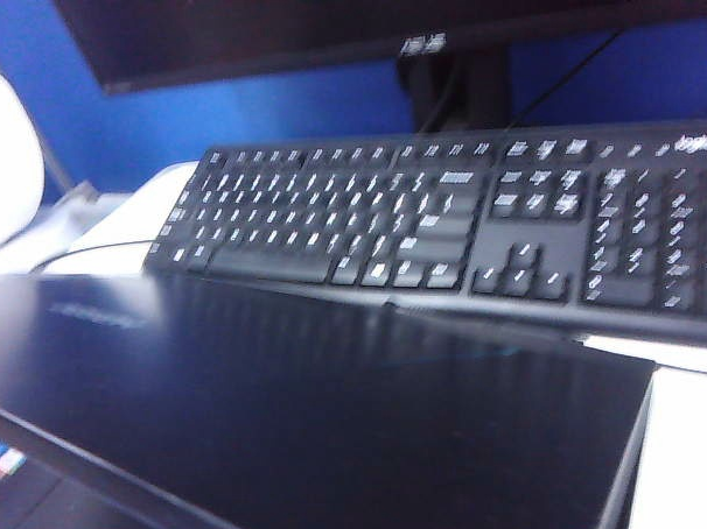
Query: Would you say the separate black keyboard at (589,227) sits to the left of the gripper? Return a boolean.
Result: False
Query: gripper goes 59 centimeters forward, fingertips past the silver Hasee logo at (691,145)? Return a boolean.
Result: True
Query: In the image, is the silver Hasee logo up or down from the separate black keyboard at (589,227)?
Result: Up
Query: is the silver Hasee logo sitting to the left of the fingers? Return a boolean.
Result: False
